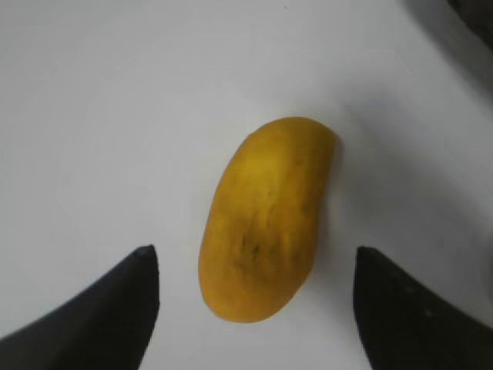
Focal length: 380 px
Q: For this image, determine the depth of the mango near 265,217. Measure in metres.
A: 0.194 metres
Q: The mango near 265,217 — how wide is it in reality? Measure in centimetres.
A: 6.0 centimetres
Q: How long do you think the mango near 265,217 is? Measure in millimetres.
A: 116 millimetres
